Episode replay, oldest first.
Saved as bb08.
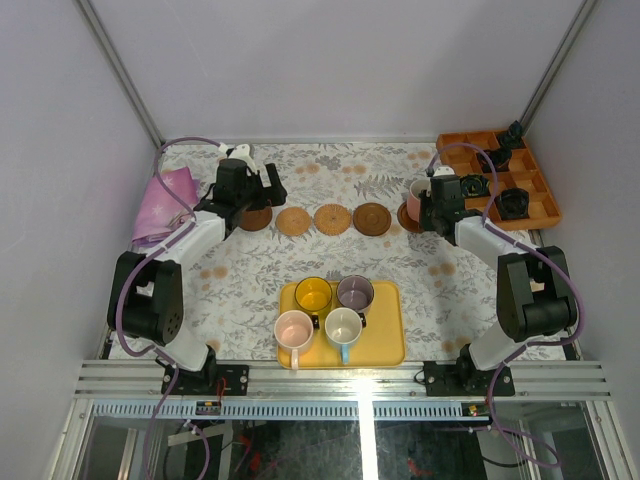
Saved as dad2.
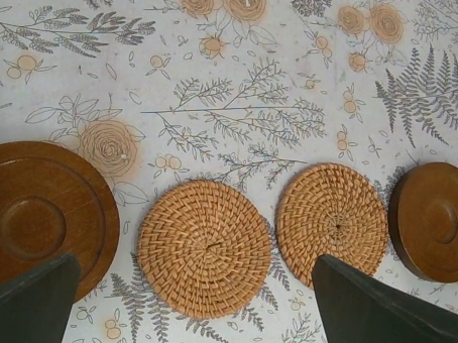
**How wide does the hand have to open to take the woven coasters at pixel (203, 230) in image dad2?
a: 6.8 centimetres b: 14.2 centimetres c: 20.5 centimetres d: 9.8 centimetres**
d

